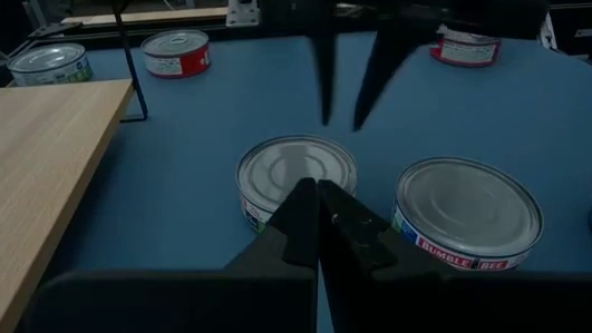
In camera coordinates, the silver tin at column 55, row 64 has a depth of 41.5 centimeters.
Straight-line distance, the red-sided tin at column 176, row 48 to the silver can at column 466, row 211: 36.6 centimeters.
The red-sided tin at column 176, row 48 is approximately 7.5 centimeters in width.
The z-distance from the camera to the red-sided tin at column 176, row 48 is 44.4 centimeters.
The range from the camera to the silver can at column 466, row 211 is 22.7 centimeters.
